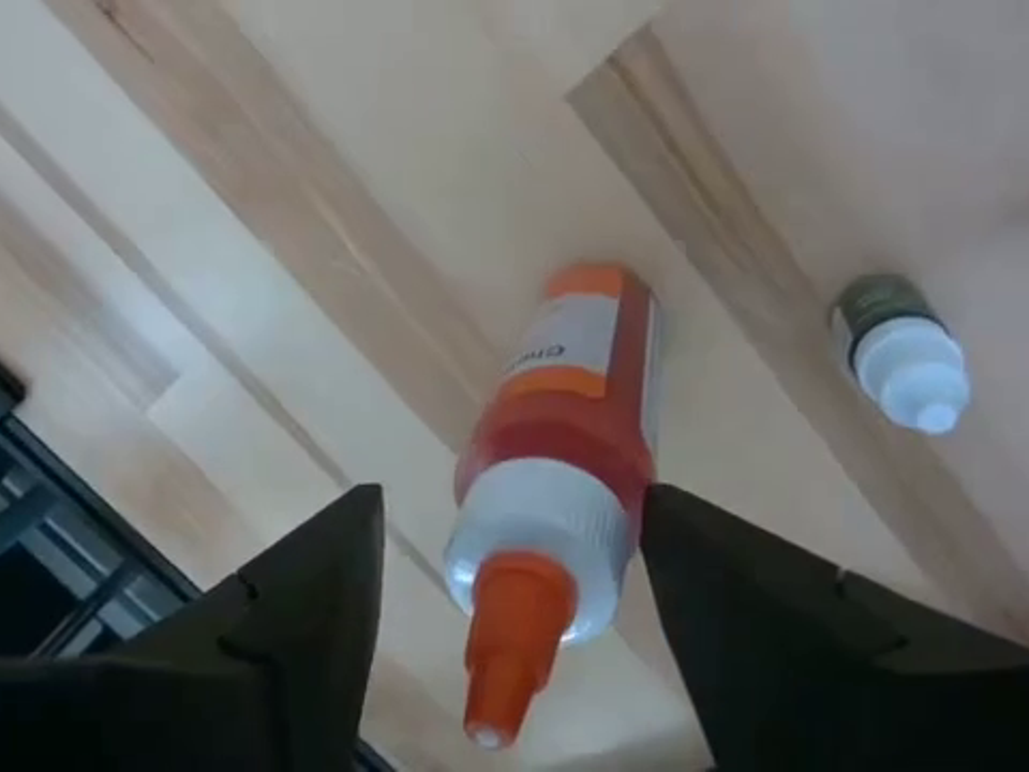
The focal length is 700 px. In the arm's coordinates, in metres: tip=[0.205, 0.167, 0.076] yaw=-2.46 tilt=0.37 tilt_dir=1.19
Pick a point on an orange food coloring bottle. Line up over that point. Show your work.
Orange food coloring bottle: at (558, 464)
Going straight down, the gripper lands at: (514, 507)
Error right in the image ≈ 0.006 m
Error up in the image ≈ 0.012 m
Image right, in the arm's axes = (cos(yaw), sin(yaw)) = (cos(-2.46), sin(-2.46)) = (-0.777, -0.630)
Image up, in the arm's axes = (-sin(yaw), cos(yaw)) = (0.630, -0.777)
Move = error right × image right + error up × image up = 0.006 × (-0.777, -0.630) + 0.012 × (0.630, -0.777) = (0.003, -0.013) m
New position = tip + move = (0.205, 0.167) + (0.003, -0.013) = (0.208, 0.154) m
Length of the move = √(0.003² + (-0.013)²) = 0.013 m
Lined up before the move (within 0.02 m)? 0.013 < 0.02, so yes
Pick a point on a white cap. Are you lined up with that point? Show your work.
White cap: at (895, 357)
Going straight down, the gripper lands at: (514, 507)
Error right in the image ≈ 0.060 m
Error up in the image ≈ 0.009 m
Image right, in the arm's axes = (cos(yaw), sin(yaw)) = (cos(-2.46), sin(-2.46)) = (-0.777, -0.630)
Image up, in the arm's axes = (-sin(yaw), cos(yaw)) = (0.630, -0.777)
Move = error right × image right + error up × image up = 0.060 × (-0.777, -0.630) + 0.009 × (0.630, -0.777) = (-0.041, -0.045) m
New position = tip + move = (0.205, 0.167) + (-0.041, -0.045) = (0.164, 0.122) m
Length of the move = √((-0.041)² + (-0.045)²) = 0.061 m
Lined up (within 0.02 m)? 0.061 ≥ 0.02, so no
